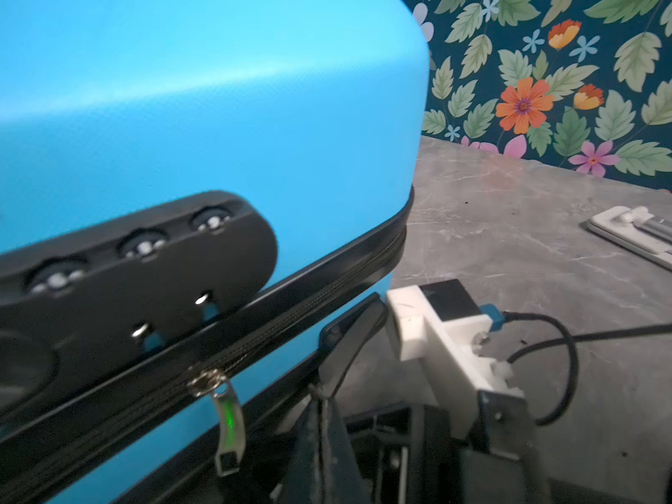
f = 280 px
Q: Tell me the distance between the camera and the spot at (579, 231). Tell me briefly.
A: Maybe 14 in.
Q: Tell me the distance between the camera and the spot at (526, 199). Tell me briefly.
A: Maybe 17 in.
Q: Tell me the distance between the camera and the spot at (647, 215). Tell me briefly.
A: Maybe 14 in.
